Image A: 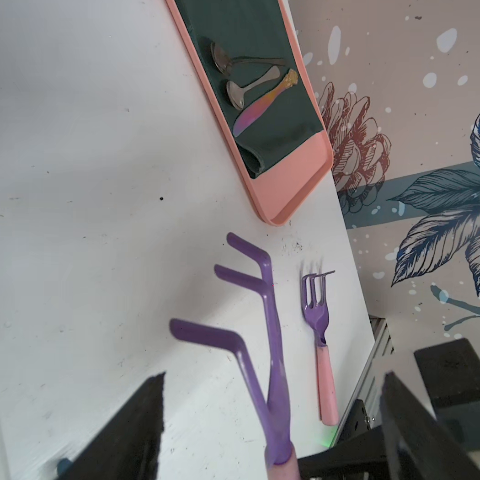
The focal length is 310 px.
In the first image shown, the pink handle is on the right.
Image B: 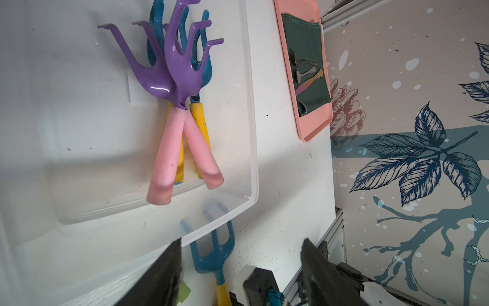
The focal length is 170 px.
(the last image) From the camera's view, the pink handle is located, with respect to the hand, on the left.
